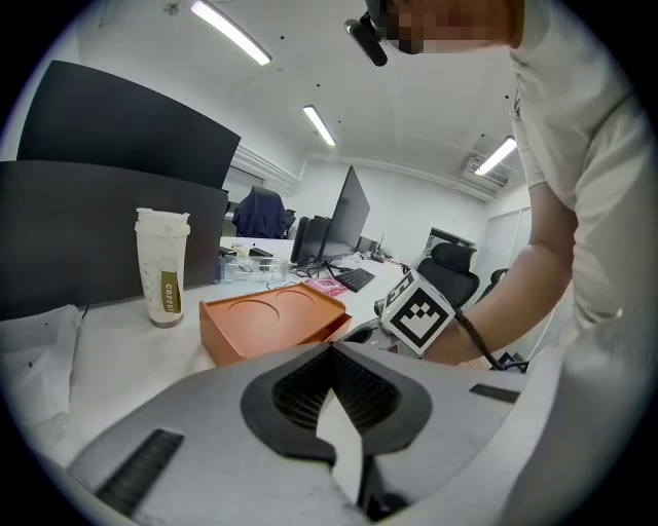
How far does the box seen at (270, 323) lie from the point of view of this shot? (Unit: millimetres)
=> 232 millimetres
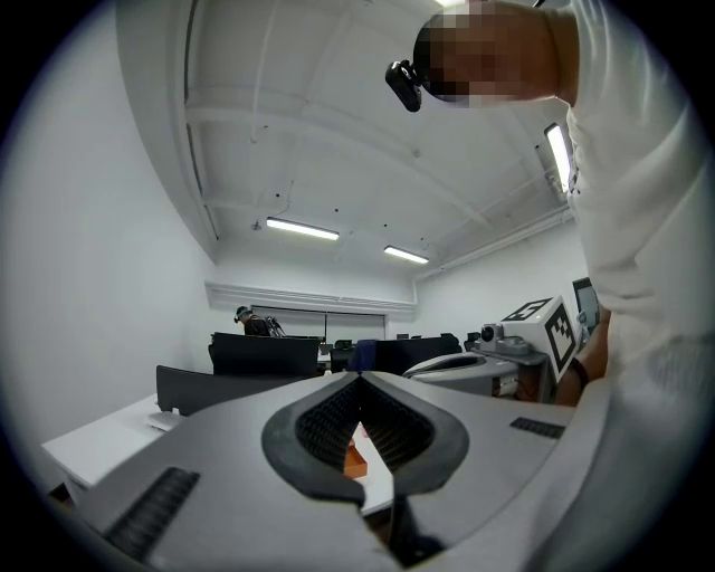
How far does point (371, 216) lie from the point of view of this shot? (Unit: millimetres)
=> 3267 millimetres
